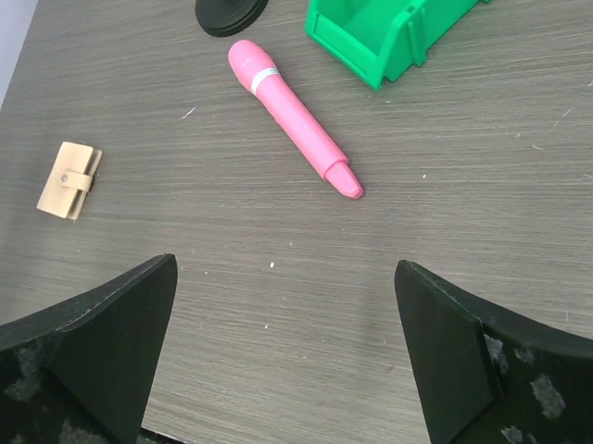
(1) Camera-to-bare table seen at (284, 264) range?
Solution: Along the camera's viewing axis, the bare table seen at (284, 264) is 407mm out.
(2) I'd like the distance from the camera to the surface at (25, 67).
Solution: From the look of it, the surface at (25, 67) is 695mm from the camera.
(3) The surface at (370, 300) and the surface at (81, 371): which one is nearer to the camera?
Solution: Of the surface at (81, 371) and the surface at (370, 300), the one nearer the lens is the surface at (81, 371).
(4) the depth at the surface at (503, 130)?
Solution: In camera coordinates, the surface at (503, 130) has a depth of 363mm.
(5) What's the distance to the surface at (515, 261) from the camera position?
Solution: From the look of it, the surface at (515, 261) is 332mm from the camera.
